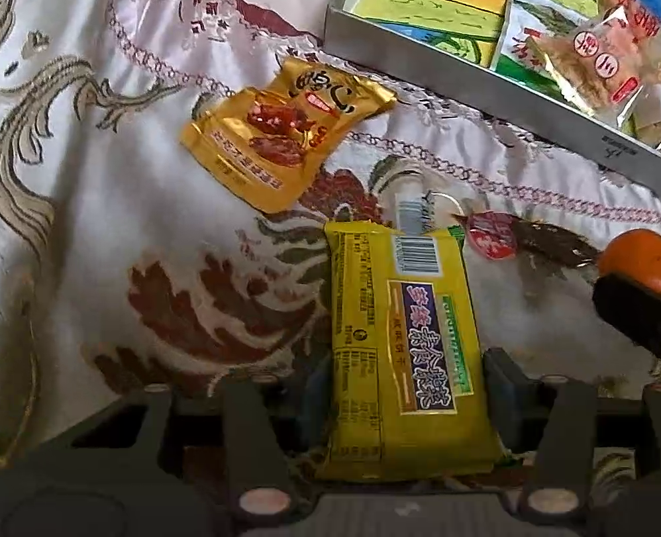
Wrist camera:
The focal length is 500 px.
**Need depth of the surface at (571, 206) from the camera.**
25.0 cm

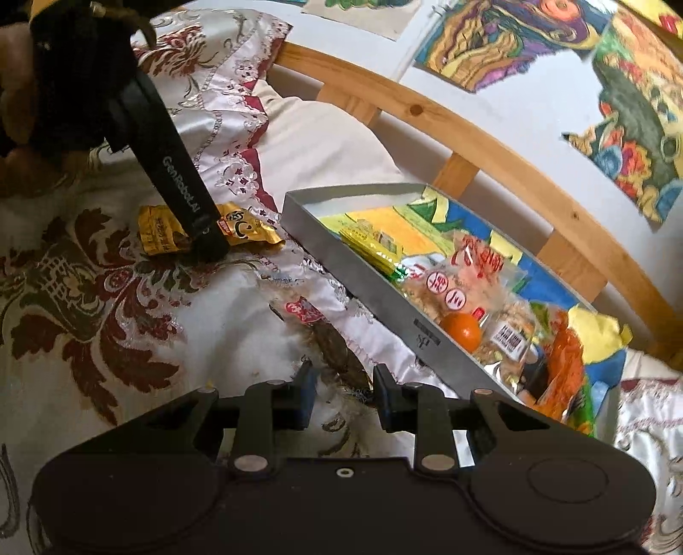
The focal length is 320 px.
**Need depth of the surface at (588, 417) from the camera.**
17.1 cm

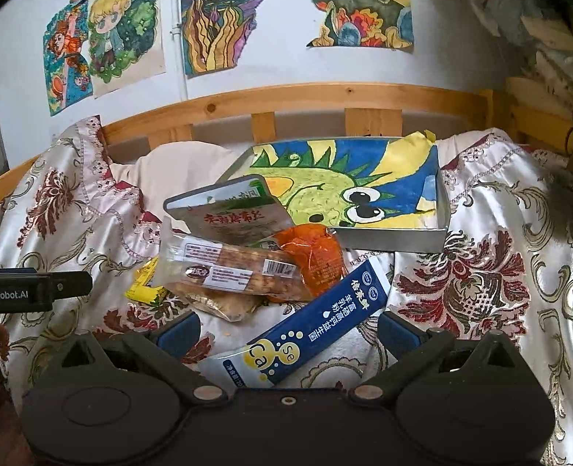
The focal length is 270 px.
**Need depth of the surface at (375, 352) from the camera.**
17.3 cm

